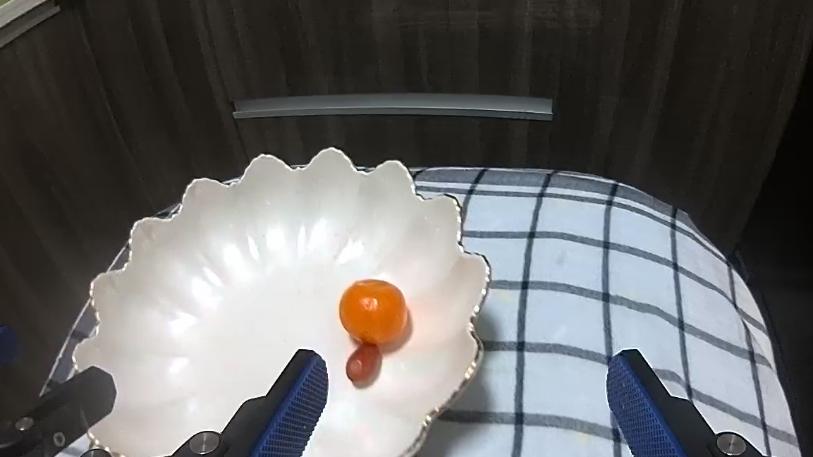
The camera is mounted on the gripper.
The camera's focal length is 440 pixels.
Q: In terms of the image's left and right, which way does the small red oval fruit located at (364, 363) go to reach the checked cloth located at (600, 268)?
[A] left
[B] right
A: B
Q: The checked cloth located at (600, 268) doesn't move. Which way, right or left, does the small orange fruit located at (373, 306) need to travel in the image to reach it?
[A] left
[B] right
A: B
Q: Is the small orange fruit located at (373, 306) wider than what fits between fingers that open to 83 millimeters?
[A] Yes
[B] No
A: B
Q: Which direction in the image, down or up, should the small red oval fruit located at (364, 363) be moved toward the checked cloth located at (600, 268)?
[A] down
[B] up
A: B
